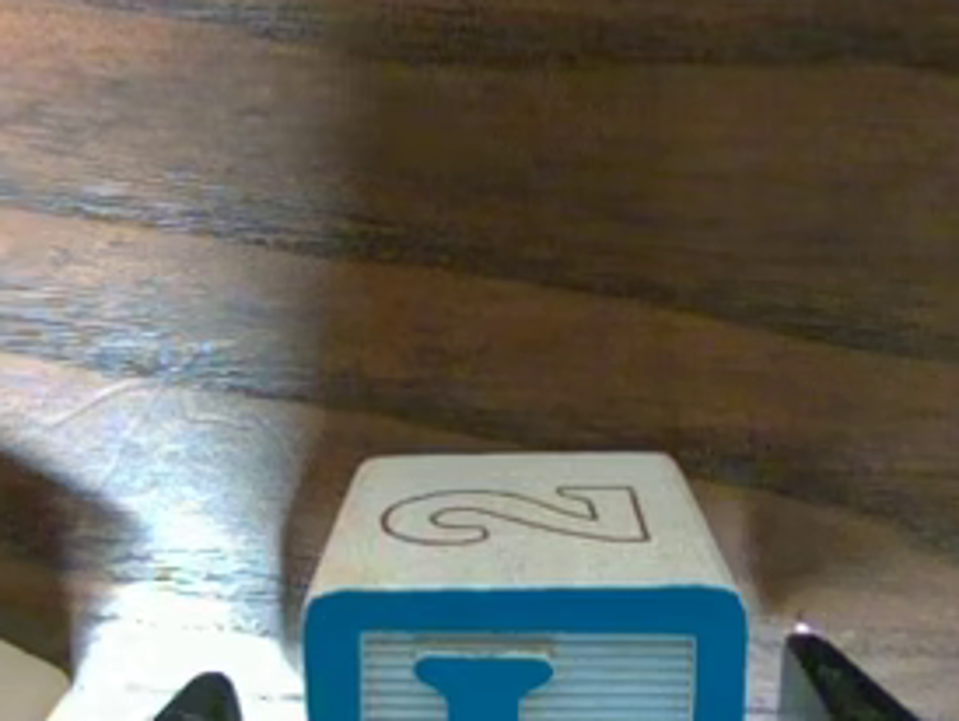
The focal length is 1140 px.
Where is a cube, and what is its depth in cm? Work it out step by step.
Pixel: (526, 610)
Edge pixels: (309, 712), (740, 712)
Size in pixels = 740 − 309 = 431 px
Actual size ≈ 3.0 cm
Distance = focal length × actual size / size in pixels = 1140 × 3.0 / 431 = 7.9 cm
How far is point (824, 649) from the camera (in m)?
0.090
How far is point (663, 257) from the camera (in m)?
0.101
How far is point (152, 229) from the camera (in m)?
0.101
